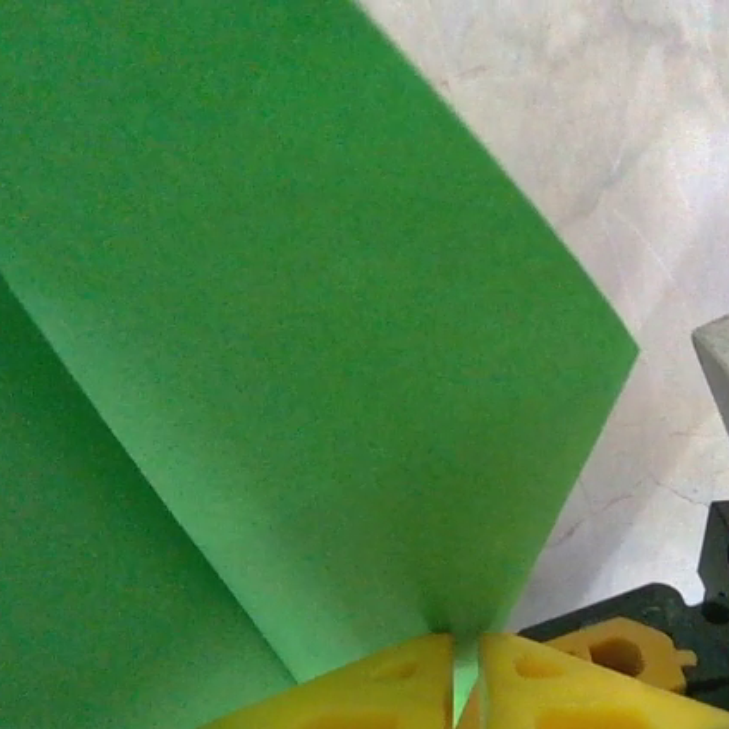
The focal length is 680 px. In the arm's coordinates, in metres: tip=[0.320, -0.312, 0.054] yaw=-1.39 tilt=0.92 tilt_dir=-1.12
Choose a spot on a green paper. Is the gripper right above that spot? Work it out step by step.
Green paper: pixel (85, 637)
Going straight down, the gripper lands at: (410, 644)
Gap right in the image ≈ -0.036 m
Gap up in the image ≈ 0.013 m
Image right, in the arm's axes = (cos(yaw), sin(yaw)) = (cos(-1.39), sin(-1.39)) = (0.180, -0.984)
Image up, in the arm's axes = (-sin(yaw), cos(yaw)) = (0.984, 0.180)
Move = gap right × image right + gap up × image up = -0.036 × (0.180, -0.984) + 0.013 × (0.984, 0.180) = (0.006, 0.038) m
New position = tip + move = (0.320, -0.312) + (0.006, 0.038) = (0.326, -0.274) m
Distance to move = √(0.006² + 0.038²) = 0.038 m
Lined up (within 0.02 m)? 0.038 ≥ 0.02, so no
